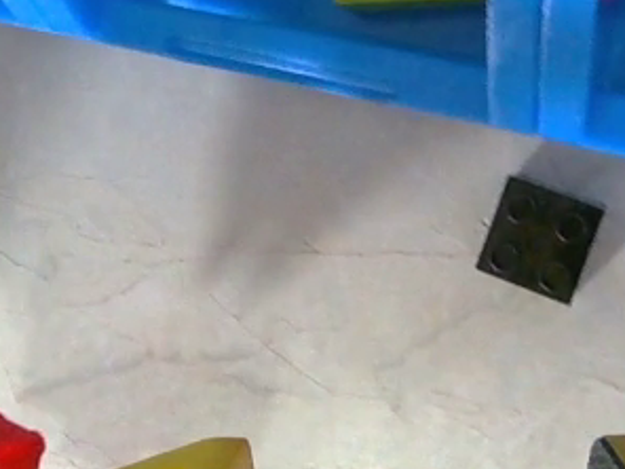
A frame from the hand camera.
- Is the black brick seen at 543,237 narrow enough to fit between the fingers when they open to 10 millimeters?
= no
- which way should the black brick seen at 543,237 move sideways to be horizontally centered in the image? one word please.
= left
